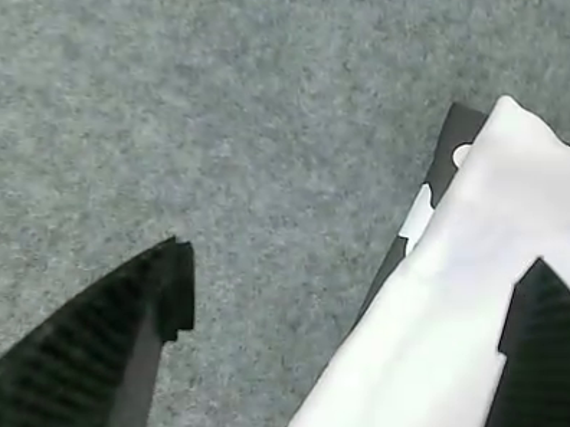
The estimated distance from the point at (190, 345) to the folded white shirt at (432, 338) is 8.9 centimeters.
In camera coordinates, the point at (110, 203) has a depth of 23.7 centimeters.
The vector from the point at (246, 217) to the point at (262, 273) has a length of 2.3 centimeters.
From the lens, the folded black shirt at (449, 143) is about 23.4 centimeters away.
